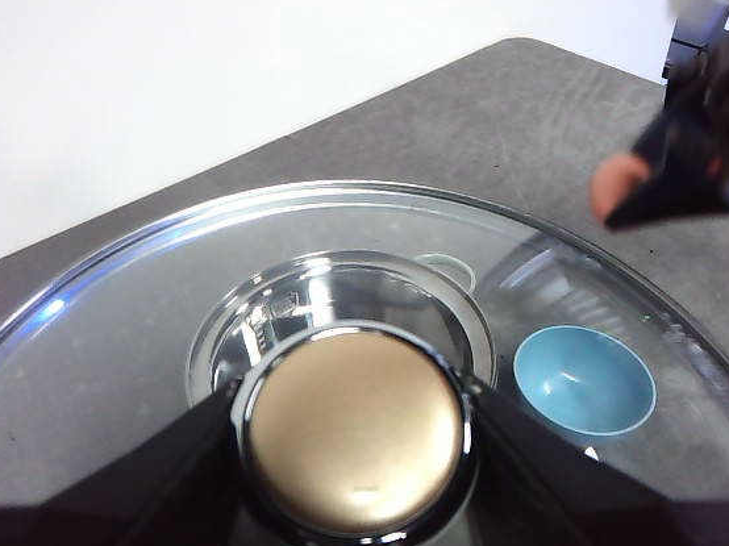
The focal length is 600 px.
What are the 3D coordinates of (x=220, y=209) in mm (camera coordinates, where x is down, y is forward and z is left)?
(-22, 207, 50)

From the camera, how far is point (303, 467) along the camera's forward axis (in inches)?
3.61

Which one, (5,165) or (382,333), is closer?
(382,333)

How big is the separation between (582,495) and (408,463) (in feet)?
0.08

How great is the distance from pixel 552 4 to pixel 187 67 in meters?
0.81

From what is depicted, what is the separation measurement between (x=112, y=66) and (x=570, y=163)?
63.5cm

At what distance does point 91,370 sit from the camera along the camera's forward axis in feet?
2.00

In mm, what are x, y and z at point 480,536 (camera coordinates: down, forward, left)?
(48, 110, -21)

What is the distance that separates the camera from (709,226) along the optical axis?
74.7 centimetres

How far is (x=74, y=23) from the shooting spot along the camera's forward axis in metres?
0.70

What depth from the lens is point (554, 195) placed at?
0.81 metres

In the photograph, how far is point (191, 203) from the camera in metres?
0.86

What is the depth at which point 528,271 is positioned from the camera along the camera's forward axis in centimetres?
21.2

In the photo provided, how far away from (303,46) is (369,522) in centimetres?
92.5

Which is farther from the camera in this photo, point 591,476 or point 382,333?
point 382,333

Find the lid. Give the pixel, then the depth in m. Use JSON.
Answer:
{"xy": [120, 387], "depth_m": 0.592}

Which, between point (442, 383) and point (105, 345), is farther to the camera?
point (105, 345)

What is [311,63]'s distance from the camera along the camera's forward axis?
0.95 meters
